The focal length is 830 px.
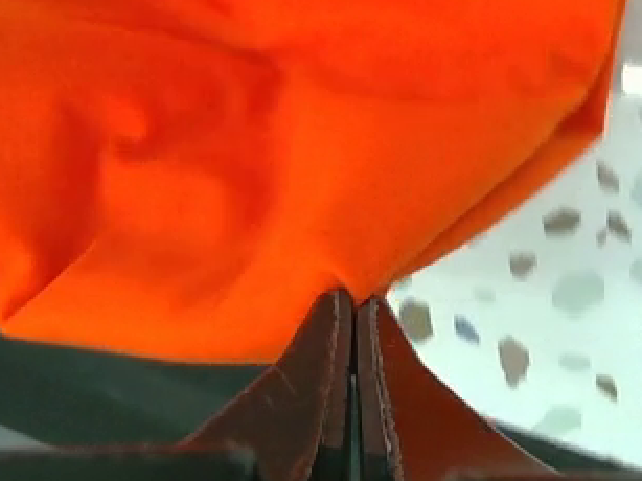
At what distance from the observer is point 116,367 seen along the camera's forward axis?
16.00 inches

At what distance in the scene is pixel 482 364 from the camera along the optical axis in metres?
0.32

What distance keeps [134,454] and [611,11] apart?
9.00 inches

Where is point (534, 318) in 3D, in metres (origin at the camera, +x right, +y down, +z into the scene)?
(0.079, 0.029, 0.304)

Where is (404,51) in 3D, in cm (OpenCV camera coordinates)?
(2.6, -5.8, 24.9)

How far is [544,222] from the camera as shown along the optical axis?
0.939 ft

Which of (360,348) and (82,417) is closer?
(360,348)

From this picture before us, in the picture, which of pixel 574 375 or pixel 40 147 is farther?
pixel 574 375

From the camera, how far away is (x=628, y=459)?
0.31 metres

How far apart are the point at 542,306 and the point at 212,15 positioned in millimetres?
156

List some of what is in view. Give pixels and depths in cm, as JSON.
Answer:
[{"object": "cloth", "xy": [283, 11], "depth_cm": 26.6}]

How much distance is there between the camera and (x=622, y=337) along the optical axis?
291 mm

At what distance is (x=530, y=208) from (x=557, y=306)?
0.130 feet

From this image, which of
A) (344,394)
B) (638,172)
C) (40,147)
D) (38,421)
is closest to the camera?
(344,394)

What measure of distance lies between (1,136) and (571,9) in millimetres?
160

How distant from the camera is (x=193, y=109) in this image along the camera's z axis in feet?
0.79

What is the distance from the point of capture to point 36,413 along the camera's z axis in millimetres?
449

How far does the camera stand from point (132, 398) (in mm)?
410
